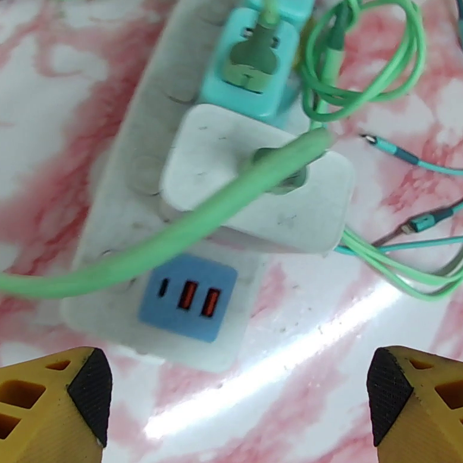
Question: If you listed the objects in the order a Hebrew reader scans a line, which comes last, the white power strip or the white charger?
[A] the white power strip
[B] the white charger
Answer: [A]

Question: Seen from the camera, is the motion right or left when the hand shifts sideways from where the white charger is to where the white power strip is?
[A] right
[B] left
Answer: [B]

